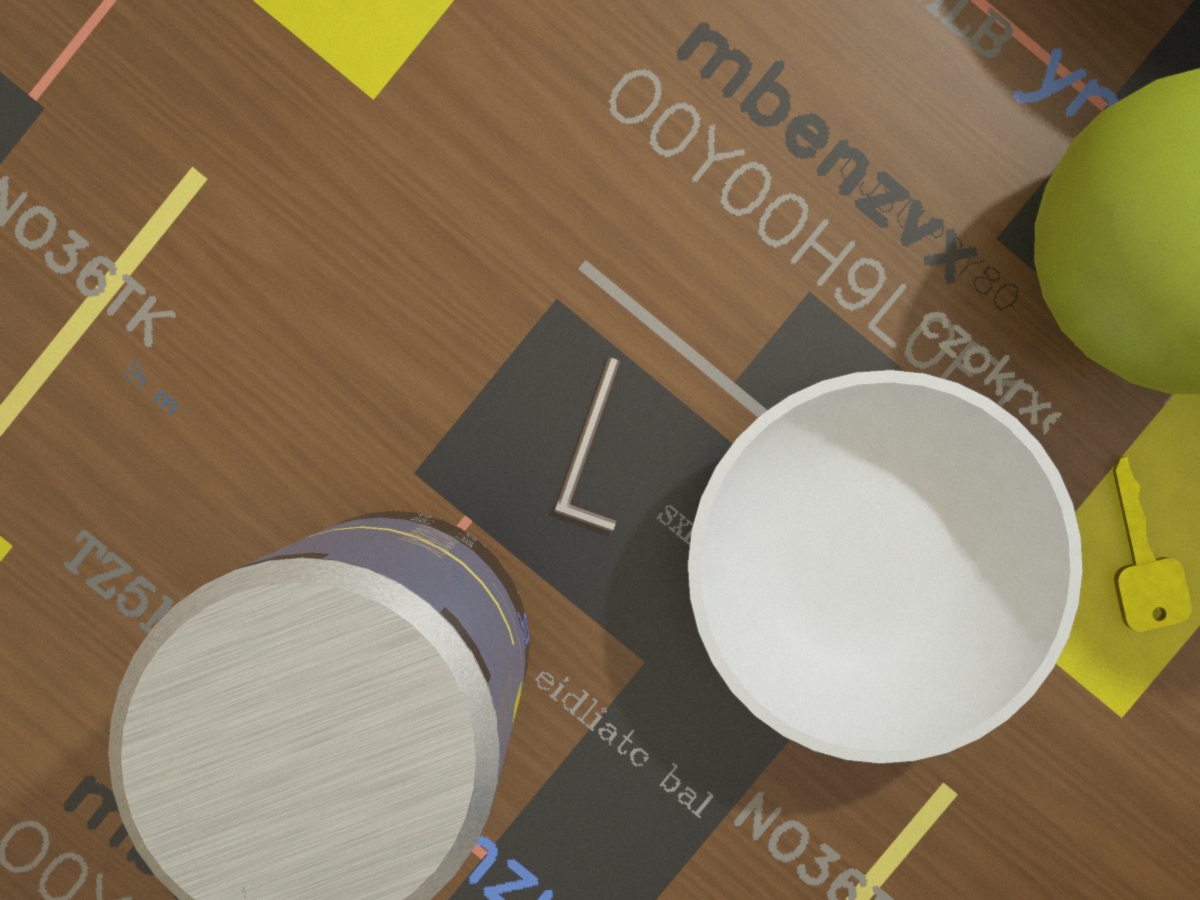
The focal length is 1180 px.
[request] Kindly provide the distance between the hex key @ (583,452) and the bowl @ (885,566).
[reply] 4 inches.
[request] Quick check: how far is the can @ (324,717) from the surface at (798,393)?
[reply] 6 inches.
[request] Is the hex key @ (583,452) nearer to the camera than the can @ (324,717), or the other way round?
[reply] The can.
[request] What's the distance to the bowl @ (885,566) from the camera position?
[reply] 13 inches.
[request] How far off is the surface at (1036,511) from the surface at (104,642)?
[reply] 10 inches.
